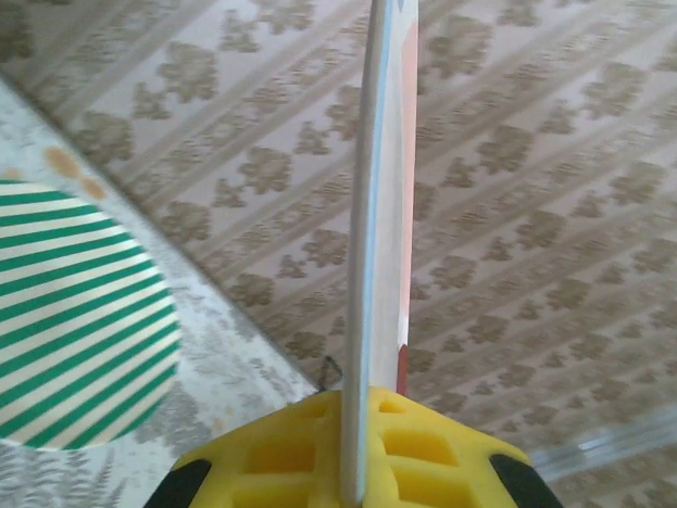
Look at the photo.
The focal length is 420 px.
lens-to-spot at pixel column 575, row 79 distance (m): 0.488
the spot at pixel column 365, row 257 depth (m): 0.068
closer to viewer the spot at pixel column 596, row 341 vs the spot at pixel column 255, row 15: spot at pixel column 255, row 15
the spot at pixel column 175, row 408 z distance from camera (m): 0.441
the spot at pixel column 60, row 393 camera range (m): 0.343
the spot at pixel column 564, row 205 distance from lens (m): 0.580
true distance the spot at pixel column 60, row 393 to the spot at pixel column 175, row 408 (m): 0.123
